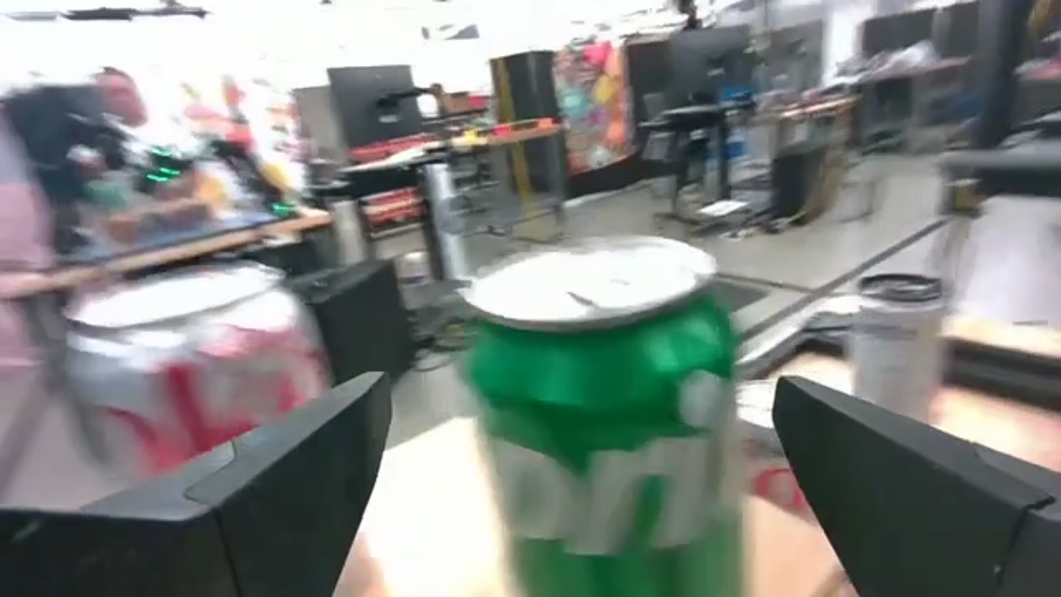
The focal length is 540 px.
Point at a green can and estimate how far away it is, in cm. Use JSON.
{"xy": [605, 417], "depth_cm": 11.5}
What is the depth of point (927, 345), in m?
0.36
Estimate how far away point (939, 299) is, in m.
0.36
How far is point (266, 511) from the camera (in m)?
0.07
